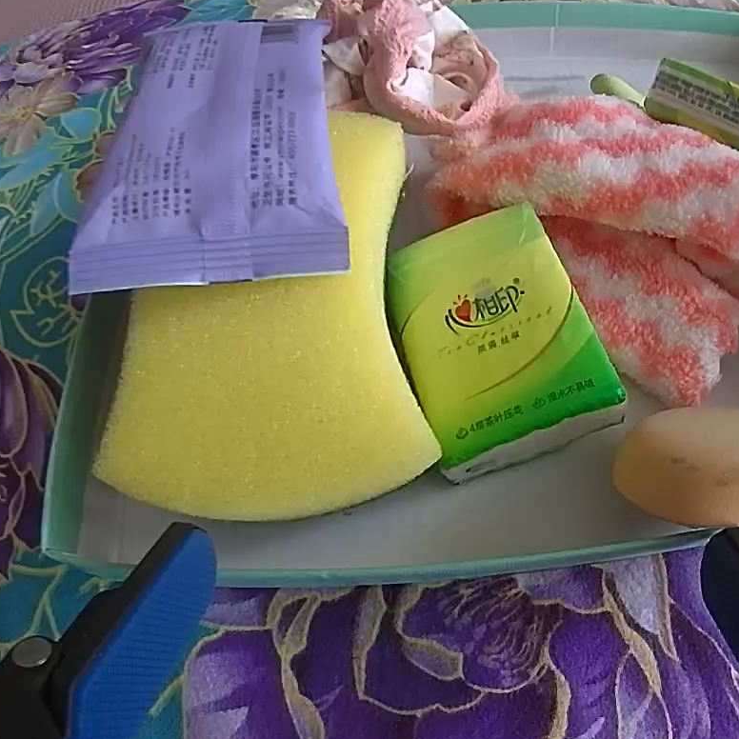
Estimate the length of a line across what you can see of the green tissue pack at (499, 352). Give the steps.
True span ≈ 6.5 cm
Edge pixels: (447, 227), (542, 454)
Apparent span = √((542 − 447)² + (454 − 227)²) = 246 px
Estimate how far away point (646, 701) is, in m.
0.119
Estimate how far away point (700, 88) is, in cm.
16.0
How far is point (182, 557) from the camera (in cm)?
9.1
